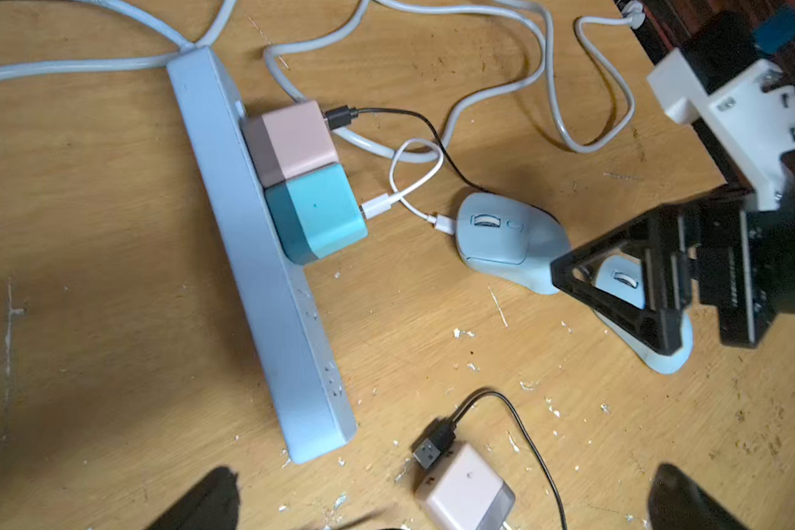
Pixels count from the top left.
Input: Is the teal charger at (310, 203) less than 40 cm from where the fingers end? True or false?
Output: True
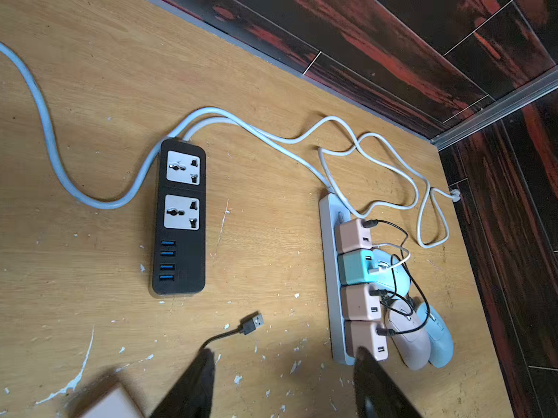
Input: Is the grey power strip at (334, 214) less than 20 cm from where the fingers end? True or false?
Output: False
